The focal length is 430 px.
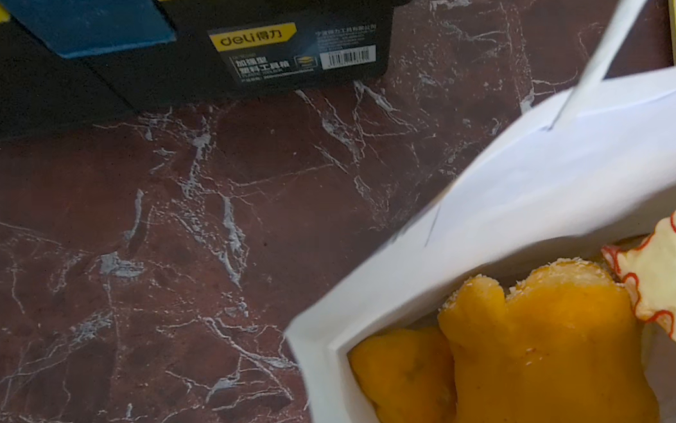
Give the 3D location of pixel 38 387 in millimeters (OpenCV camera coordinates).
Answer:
(-209, 121, 344)

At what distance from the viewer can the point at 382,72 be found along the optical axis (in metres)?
0.37

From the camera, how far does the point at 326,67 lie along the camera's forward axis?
13.98 inches

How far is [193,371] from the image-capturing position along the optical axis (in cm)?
33.7

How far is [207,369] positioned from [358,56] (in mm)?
248

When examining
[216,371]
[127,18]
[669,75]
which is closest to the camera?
[669,75]

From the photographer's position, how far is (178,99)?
373 millimetres

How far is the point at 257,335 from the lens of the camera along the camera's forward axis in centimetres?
33.9

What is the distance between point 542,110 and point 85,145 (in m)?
0.38

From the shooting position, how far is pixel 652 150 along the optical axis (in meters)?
0.11

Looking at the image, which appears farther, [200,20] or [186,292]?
[186,292]

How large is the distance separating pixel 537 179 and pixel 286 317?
0.864ft

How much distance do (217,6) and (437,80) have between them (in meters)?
0.19

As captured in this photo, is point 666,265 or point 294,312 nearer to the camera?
point 666,265

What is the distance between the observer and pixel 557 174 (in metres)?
0.11

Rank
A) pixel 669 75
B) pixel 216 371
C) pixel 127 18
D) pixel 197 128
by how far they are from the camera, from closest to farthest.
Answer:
1. pixel 669 75
2. pixel 127 18
3. pixel 216 371
4. pixel 197 128

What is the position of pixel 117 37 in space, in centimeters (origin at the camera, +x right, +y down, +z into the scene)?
(-11.6, -8.6, 27.8)

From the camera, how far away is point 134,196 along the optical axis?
14.76 inches

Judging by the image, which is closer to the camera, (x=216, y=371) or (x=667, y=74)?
(x=667, y=74)

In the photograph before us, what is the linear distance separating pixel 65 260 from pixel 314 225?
0.18 metres

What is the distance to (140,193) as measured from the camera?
37.5 centimetres

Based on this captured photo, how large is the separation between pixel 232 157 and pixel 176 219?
0.06m

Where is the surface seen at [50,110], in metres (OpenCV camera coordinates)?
(-0.194, -0.062, 0.356)
